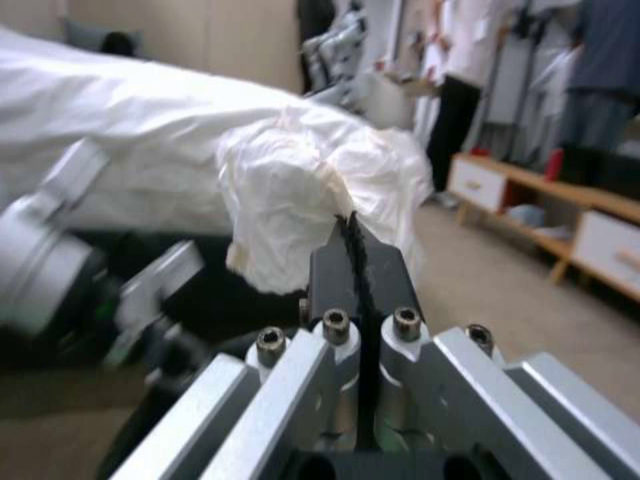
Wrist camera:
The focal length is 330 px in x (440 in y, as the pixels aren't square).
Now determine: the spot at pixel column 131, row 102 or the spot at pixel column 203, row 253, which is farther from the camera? the spot at pixel column 203, row 253
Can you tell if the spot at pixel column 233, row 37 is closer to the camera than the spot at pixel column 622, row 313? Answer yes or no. no
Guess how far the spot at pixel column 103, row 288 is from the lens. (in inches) 11.0 inches
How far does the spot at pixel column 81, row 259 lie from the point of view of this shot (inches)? 10.8 inches
